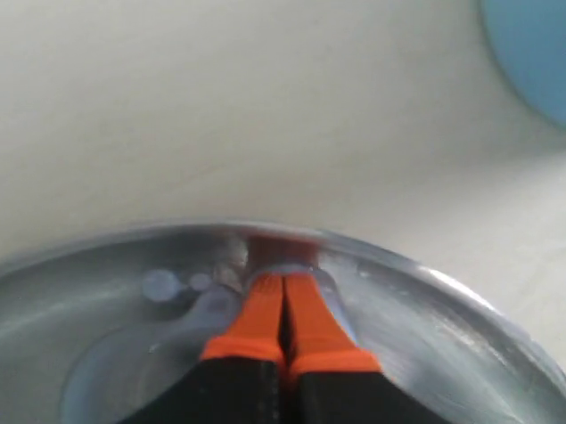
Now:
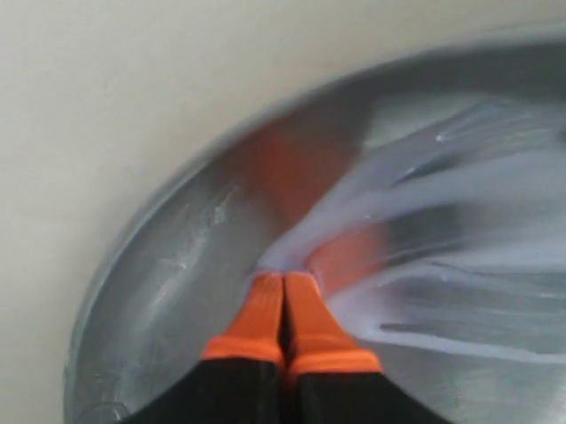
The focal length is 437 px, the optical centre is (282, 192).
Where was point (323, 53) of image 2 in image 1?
[15, 225]
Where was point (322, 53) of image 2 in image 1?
[15, 225]
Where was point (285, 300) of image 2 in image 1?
on the gripper
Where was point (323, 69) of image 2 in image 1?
[16, 240]
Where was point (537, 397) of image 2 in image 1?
out of view
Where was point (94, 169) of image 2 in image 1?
out of view
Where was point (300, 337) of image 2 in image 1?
on the gripper
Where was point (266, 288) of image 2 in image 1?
moved
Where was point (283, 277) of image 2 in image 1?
moved
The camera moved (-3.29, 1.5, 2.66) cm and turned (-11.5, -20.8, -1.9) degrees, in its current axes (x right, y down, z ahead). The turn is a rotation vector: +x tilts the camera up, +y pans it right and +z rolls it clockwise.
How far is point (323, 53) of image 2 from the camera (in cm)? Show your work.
Same point in image 1: (15, 225)
Lens distortion: small
With the camera's turn undone = (15, 225) rotated by (11.5, 20.8, 1.9) degrees = (200, 132)
Parallax in x = 200 − 323 = -123 px
Pixels from centre = 200 − 282 = -82 px
Depth = (focal length × move right − pixels from centre × move ahead) / parallax = (437 × (-3.29) − (-82) × 2.66) / (-123) = (-1437.73 − (-218.12)) / (-123) = -1219.61 / (-123) = 9.9 cm
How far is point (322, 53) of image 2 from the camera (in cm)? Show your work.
Same point in image 1: (15, 225)
Lens distortion: small
With the camera's turn undone = (15, 225) rotated by (11.5, 20.8, 1.9) degrees = (200, 132)
Parallax in x = 200 − 322 = -122 px
Pixels from centre = 200 − 282 = -82 px
Depth = (focal length × move right − pixels from centre × move ahead) / parallax = (437 × (-3.29) − (-82) × 2.66) / (-122) = (-1437.73 − (-218.12)) / (-122) = -1219.61 / (-122) = 10.0 cm
